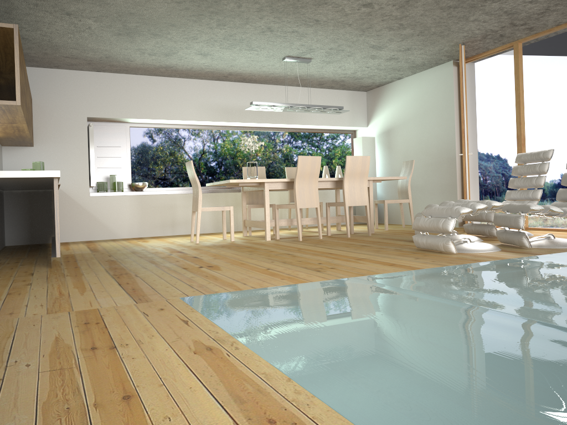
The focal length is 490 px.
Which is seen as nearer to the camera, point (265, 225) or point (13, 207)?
point (265, 225)

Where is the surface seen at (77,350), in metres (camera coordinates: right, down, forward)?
(-0.74, 0.54, 1.75)

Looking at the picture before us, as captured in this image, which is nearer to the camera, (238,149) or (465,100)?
(465,100)

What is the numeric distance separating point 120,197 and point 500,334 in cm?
638

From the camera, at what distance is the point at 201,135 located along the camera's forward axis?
324 inches

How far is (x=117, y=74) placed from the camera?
7.27 meters

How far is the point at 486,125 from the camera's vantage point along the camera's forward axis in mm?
21146

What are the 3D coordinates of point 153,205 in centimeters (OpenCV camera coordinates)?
(-198, 11, 746)

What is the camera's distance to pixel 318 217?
19.9ft

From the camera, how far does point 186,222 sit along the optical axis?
25.2 ft

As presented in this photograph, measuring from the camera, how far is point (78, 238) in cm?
701

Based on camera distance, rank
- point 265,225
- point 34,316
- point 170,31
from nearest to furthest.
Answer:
point 34,316, point 170,31, point 265,225

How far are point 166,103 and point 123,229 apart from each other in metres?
2.03

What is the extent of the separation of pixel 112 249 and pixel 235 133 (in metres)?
3.58

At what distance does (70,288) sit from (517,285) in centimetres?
263

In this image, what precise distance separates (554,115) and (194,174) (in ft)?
14.5

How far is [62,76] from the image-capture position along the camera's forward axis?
6955 millimetres

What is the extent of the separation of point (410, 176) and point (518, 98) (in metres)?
1.75

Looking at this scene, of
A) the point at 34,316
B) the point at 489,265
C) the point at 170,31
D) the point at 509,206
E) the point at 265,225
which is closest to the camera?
the point at 34,316

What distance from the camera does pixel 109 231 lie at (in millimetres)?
7192

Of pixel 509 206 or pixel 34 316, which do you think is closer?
pixel 34 316

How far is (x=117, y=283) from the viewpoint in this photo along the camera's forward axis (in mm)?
3201

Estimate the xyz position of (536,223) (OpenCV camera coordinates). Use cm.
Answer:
(319, 33, 619)
